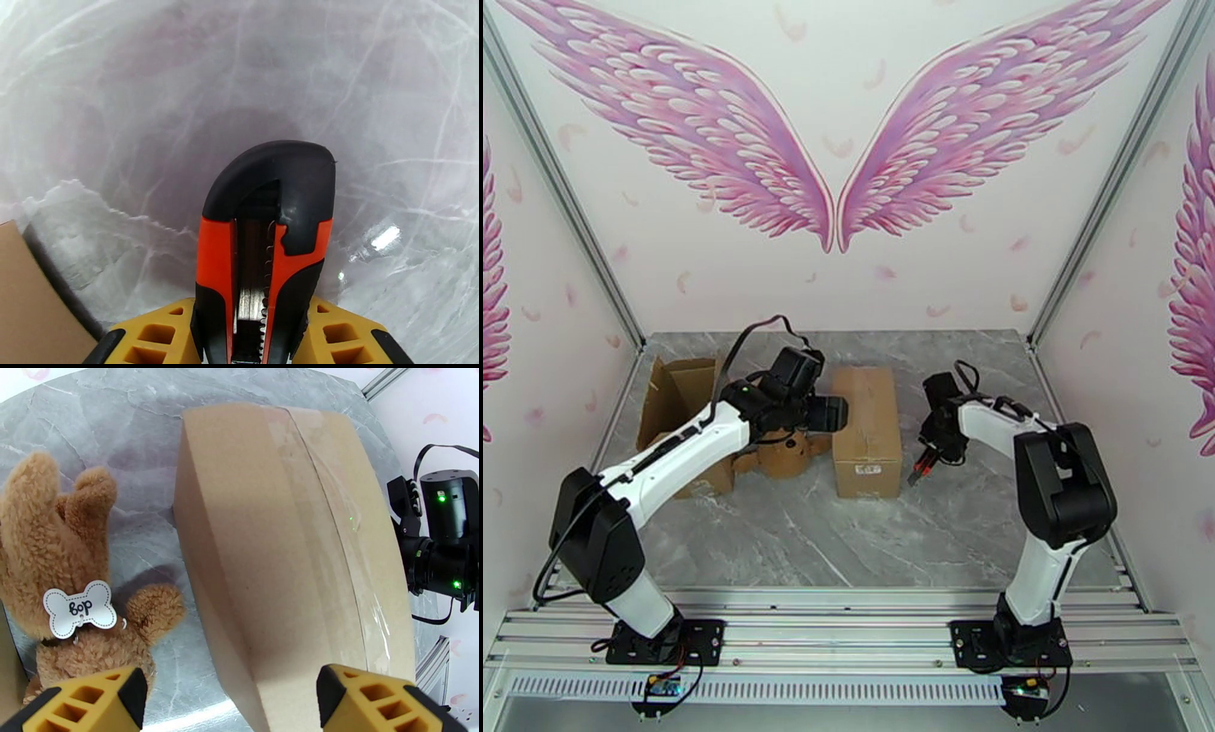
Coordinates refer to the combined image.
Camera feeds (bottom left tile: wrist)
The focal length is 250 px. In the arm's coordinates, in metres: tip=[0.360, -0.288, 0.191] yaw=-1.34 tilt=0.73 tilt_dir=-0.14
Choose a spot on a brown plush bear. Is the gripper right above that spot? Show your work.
Brown plush bear: pixel (66, 565)
Going straight down, the gripper lands at: (182, 630)
Offset right in the picture ≈ -0.095 m
Offset up in the picture ≈ 0.049 m
Picture right, in the arm's axes = (cos(yaw), sin(yaw)) = (cos(-1.34), sin(-1.34)) = (0.229, -0.973)
Picture up, in the arm's axes = (-sin(yaw), cos(yaw)) = (0.973, 0.229)
Move = offset right * picture right + offset up * picture up = -0.095 * (0.229, -0.973) + 0.049 * (0.973, 0.229) = (0.026, 0.104) m
Goal = tip + move = (0.360, -0.288) + (0.026, 0.104) = (0.386, -0.184) m
Length of the move = sqrt(0.026^2 + 0.104^2) = 0.107 m
Lined up (within 0.02 m)? 0.107 >= 0.02, so no
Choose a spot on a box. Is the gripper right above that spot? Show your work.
Box: pixel (287, 548)
Going straight down, the gripper lands at: (182, 630)
Offset right in the picture ≈ 0.031 m
Offset up in the picture ≈ 0.058 m
Picture right, in the arm's axes = (cos(yaw), sin(yaw)) = (cos(-1.34), sin(-1.34)) = (0.229, -0.973)
Picture up, in the arm's axes = (-sin(yaw), cos(yaw)) = (0.973, 0.229)
Move = offset right * picture right + offset up * picture up = 0.031 * (0.229, -0.973) + 0.058 * (0.973, 0.229) = (0.064, -0.017) m
Goal = tip + move = (0.360, -0.288) + (0.064, -0.017) = (0.424, -0.305) m
Length of the move = sqrt(0.064^2 + (-0.017)^2) = 0.066 m
Lined up (within 0.02 m)? 0.066 >= 0.02, so no
